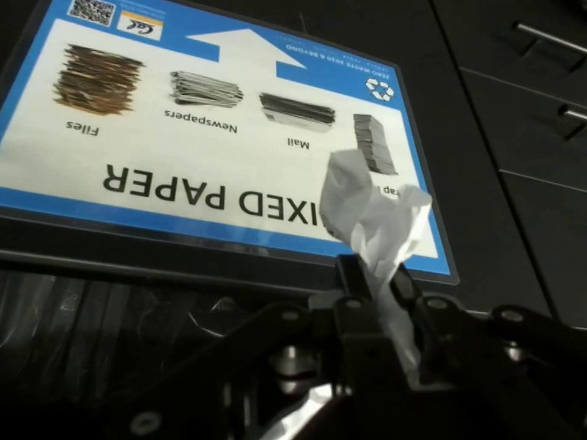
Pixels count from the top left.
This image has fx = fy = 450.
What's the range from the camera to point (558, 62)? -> 56 centimetres.
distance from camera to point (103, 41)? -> 30 centimetres.
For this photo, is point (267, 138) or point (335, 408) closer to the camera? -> Point (335, 408).
